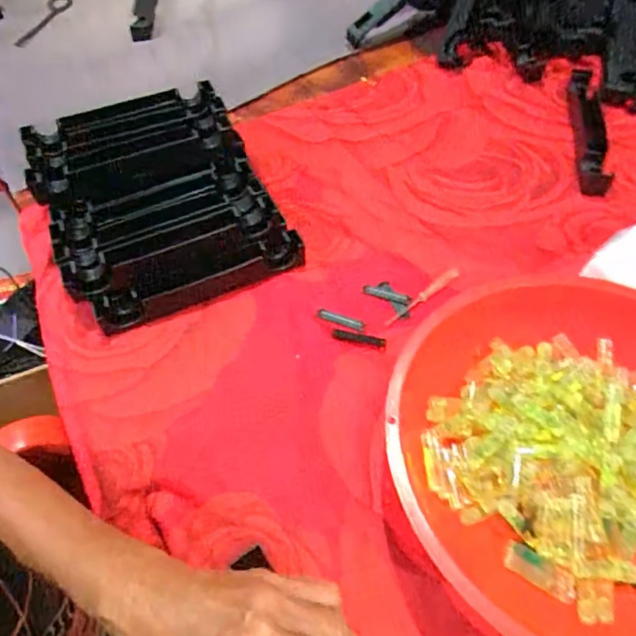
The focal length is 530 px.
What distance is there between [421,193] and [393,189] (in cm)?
3.0

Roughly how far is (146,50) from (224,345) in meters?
0.662

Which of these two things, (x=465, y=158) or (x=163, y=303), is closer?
(x=163, y=303)

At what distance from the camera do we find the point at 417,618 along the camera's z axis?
0.351 m

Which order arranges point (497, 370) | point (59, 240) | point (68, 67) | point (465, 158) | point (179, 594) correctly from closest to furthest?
point (179, 594), point (497, 370), point (59, 240), point (465, 158), point (68, 67)

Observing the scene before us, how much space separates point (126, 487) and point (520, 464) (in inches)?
10.97

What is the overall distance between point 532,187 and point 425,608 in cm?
41.2

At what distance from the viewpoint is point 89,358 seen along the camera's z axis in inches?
17.79

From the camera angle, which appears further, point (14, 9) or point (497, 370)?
point (14, 9)

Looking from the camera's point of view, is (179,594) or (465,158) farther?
(465,158)

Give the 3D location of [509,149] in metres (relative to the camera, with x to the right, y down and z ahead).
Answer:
(0.213, -0.190, 0.597)

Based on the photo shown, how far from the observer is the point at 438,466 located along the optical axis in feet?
1.224

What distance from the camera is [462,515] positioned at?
36.7cm

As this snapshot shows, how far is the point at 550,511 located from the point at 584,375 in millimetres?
98

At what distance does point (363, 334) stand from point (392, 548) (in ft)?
0.547

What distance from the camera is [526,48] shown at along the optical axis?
2.244ft

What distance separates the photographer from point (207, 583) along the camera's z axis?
30.1cm

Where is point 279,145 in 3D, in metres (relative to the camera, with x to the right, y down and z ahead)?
(-0.046, -0.202, 0.605)

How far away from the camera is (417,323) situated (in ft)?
1.510

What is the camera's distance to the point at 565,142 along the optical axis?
1.960ft

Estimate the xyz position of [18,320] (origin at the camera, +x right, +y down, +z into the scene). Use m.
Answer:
(-0.587, 0.006, 1.002)

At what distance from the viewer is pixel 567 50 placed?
2.230 ft

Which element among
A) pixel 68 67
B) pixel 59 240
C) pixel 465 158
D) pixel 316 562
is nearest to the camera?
pixel 316 562
